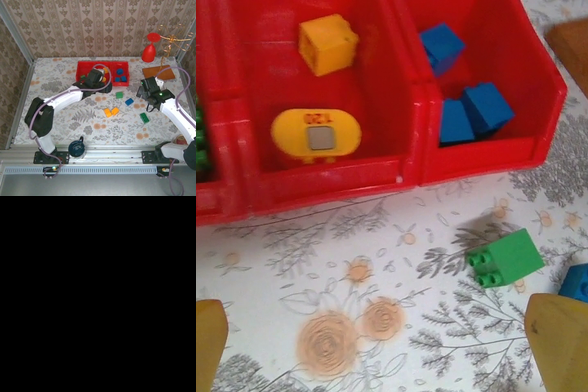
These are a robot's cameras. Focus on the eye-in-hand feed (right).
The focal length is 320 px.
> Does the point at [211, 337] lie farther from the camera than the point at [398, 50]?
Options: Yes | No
No
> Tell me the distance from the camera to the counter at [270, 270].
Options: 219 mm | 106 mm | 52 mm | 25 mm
219 mm
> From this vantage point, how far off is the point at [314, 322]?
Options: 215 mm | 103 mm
215 mm
